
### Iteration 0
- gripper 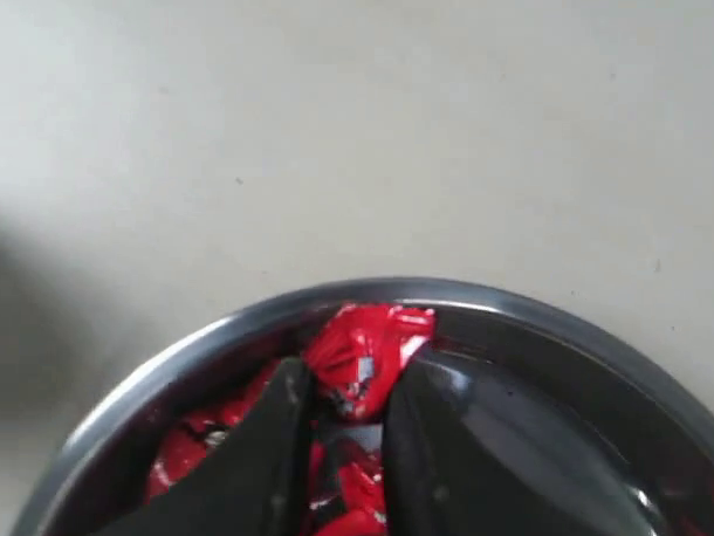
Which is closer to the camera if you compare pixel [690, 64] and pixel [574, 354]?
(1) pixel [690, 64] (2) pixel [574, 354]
2

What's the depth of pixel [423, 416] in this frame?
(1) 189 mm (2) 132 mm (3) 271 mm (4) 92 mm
4


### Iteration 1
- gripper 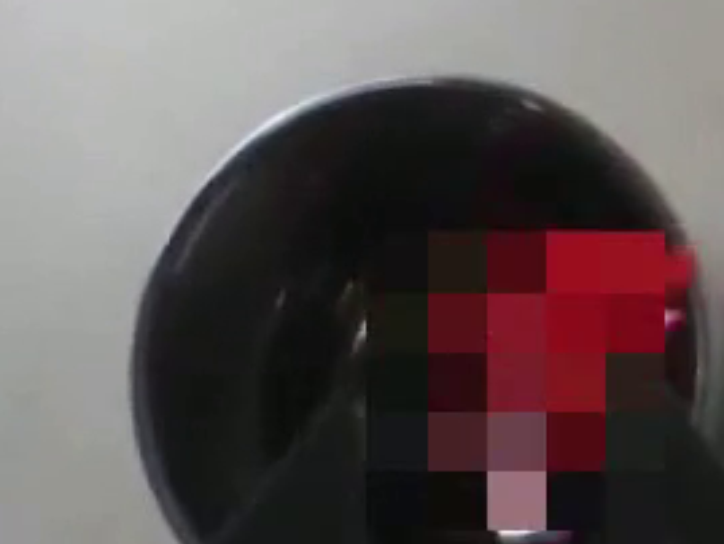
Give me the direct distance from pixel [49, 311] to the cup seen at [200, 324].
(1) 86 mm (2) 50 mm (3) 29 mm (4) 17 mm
1

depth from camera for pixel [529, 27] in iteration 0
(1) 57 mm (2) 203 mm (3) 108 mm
2

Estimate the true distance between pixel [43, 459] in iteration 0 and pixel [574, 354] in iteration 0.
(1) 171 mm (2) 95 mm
1

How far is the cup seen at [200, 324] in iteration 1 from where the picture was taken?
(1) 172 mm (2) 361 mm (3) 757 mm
1

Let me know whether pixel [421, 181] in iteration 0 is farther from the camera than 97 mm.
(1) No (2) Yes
2

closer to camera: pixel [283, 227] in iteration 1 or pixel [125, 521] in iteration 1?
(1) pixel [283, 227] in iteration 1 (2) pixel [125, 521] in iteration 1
1

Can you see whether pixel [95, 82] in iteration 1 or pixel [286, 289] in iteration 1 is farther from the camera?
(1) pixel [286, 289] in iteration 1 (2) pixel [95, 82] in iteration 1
2

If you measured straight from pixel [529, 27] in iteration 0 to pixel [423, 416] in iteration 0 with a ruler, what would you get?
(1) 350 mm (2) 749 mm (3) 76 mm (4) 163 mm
4

